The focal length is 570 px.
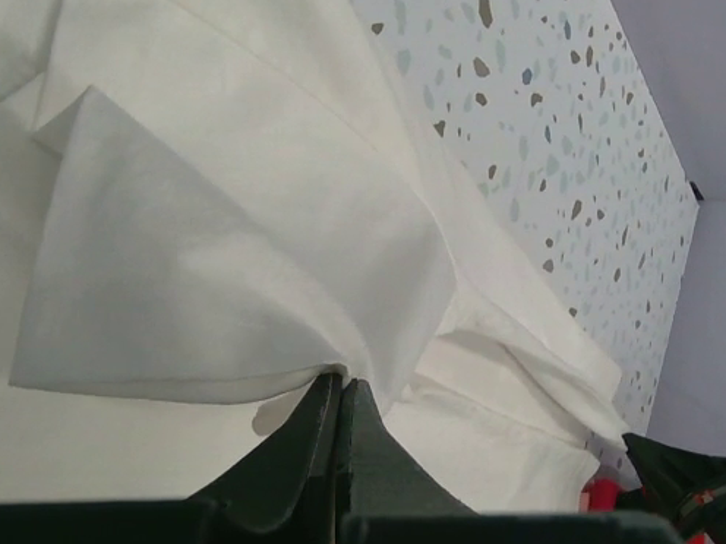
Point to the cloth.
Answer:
(218, 217)

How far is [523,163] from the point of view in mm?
452

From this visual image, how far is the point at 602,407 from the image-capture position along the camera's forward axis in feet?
1.760

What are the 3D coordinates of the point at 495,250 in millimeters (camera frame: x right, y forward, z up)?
(99, 425, 16)

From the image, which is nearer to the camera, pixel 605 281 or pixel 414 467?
pixel 414 467

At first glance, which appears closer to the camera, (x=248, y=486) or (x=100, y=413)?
(x=248, y=486)

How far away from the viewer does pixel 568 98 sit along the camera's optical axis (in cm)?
50.0

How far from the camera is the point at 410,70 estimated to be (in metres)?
0.345

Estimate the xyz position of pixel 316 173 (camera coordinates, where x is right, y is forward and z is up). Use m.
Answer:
(-0.023, 0.288, 0.049)

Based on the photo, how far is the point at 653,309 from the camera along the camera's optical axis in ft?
2.417

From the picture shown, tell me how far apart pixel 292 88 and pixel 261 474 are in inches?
8.93

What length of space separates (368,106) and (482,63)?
0.465 ft

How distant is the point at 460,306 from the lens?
0.372 meters

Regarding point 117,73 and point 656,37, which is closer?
point 117,73

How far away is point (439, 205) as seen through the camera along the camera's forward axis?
0.360 metres

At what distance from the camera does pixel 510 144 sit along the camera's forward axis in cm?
43.6

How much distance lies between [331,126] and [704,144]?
2.206 ft
